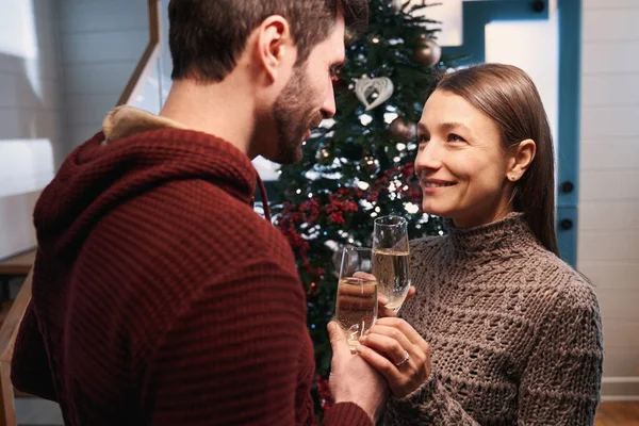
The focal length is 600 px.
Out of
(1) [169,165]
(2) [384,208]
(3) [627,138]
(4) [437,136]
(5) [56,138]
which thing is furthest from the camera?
(5) [56,138]

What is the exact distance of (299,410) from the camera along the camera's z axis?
2.74 feet

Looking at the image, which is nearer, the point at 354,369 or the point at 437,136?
the point at 354,369

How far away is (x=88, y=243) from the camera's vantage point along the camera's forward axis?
72 centimetres

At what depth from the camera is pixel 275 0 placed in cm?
82

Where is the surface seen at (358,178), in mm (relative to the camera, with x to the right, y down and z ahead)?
(186, -166, 2857)

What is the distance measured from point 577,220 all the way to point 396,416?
2994 millimetres

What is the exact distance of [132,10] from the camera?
4824 mm

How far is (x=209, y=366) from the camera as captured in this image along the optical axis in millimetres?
625

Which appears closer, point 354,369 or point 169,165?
point 169,165

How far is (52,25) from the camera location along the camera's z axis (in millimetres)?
4672

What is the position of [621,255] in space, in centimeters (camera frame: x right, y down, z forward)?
(196, 27, 388)

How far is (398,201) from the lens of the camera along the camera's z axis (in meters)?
2.84

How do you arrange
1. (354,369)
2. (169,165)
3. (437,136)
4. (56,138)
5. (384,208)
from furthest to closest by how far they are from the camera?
(56,138) → (384,208) → (437,136) → (354,369) → (169,165)

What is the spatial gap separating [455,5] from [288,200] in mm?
1864

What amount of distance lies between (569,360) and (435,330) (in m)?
0.31

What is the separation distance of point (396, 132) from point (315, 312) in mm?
952

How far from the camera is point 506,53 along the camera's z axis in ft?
12.7

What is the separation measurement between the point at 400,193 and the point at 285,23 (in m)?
2.02

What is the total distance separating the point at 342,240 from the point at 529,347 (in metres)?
1.72

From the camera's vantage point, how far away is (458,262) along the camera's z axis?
1.48 m

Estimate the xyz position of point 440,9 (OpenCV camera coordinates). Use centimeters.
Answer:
(79, -133, 389)

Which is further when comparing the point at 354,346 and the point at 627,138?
the point at 627,138
